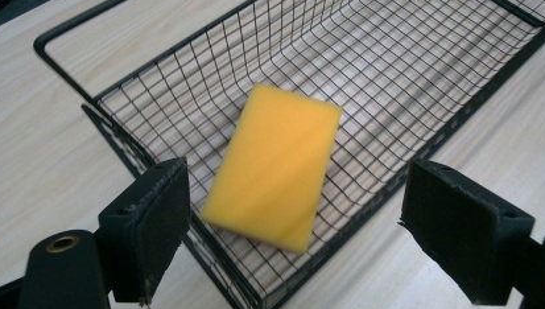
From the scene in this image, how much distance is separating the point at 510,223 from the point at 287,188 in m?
0.131

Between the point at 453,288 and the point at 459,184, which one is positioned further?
the point at 453,288

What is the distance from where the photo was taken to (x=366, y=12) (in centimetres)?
28.4

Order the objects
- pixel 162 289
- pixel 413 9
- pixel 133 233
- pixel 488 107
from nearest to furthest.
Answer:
pixel 133 233, pixel 162 289, pixel 488 107, pixel 413 9

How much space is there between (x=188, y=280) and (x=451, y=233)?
0.173 meters

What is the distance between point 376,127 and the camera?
239 millimetres

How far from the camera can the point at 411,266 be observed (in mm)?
200

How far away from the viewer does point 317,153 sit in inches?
7.64

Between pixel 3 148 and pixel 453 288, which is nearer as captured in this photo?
pixel 453 288

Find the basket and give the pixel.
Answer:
(455, 122)

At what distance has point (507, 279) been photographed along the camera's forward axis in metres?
0.065

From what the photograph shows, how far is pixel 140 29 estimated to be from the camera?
27.7 cm

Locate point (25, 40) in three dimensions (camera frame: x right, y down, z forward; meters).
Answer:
(-0.236, -0.109, 0.272)

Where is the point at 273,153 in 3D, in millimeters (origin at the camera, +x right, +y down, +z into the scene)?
(1, 0, 194)

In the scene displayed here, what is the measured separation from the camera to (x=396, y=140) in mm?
235

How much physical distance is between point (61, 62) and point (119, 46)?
5.4 centimetres

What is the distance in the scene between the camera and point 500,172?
0.740ft

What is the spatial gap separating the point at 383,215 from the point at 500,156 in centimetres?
11.3
